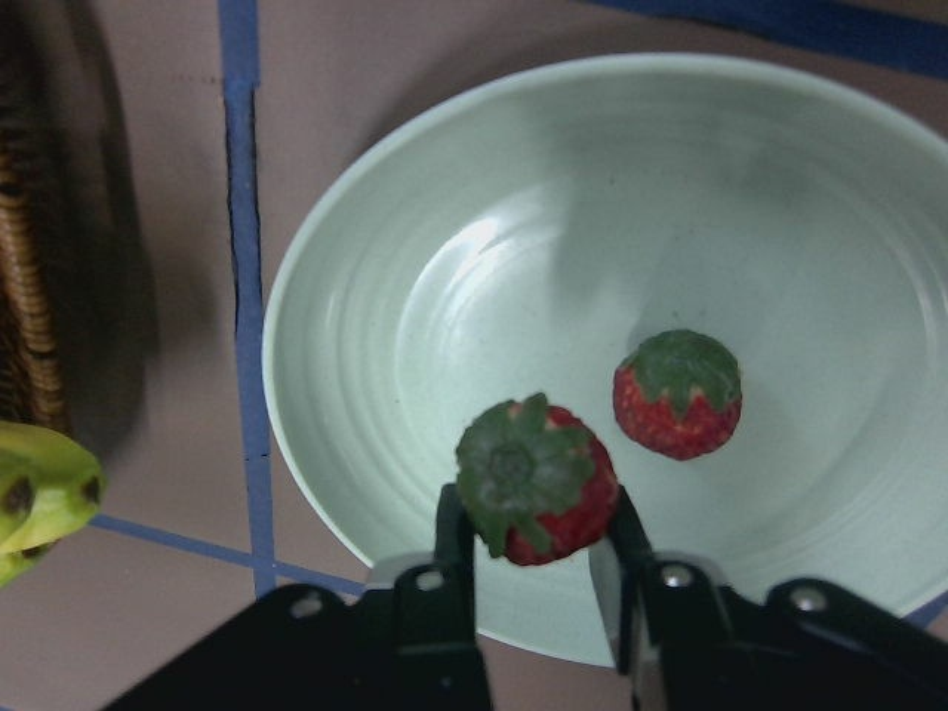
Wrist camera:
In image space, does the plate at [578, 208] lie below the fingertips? no
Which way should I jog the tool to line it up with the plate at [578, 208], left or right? right
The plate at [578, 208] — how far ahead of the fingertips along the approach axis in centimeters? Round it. 2 centimeters
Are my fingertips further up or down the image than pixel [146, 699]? up
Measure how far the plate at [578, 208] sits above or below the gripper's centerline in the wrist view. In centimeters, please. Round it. up: 7 centimeters
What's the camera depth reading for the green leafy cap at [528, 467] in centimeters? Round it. 12 centimeters
